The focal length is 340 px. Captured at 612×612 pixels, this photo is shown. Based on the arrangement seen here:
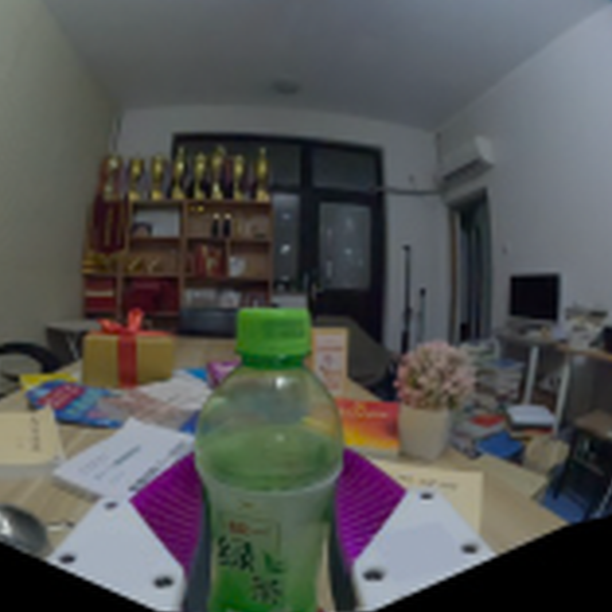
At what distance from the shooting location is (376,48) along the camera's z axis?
211.1cm

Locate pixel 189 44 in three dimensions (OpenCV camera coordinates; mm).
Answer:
(-846, -2094, 1972)

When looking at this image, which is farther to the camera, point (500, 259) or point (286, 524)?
point (500, 259)

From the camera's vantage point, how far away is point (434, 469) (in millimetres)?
362

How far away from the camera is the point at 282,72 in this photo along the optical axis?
252.7 cm

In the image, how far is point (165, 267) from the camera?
9.514ft

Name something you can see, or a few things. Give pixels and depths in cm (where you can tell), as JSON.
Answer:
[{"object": "cup", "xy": [5, 528]}, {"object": "dark doorway", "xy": [341, 247], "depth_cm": 338.0}, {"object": "monitor", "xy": [535, 294], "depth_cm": 205.1}, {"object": "shelf", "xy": [181, 231], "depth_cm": 286.9}, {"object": "green cap", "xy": [274, 337], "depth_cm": 10.3}, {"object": "bottle", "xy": [267, 485], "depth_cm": 9.0}]

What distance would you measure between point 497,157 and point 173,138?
10.300ft

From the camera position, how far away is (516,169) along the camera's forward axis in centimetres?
224.3

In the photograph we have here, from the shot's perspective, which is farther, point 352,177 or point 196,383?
point 352,177

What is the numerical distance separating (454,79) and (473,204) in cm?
132.4

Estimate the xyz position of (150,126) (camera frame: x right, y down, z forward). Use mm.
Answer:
(-1574, -1907, 2936)

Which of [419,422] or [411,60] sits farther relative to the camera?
[411,60]

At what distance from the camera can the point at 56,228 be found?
208.3cm

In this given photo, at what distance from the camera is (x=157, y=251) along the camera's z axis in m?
2.89

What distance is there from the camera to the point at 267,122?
3.18 m

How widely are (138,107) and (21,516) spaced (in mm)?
3855

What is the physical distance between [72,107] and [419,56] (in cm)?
285.9
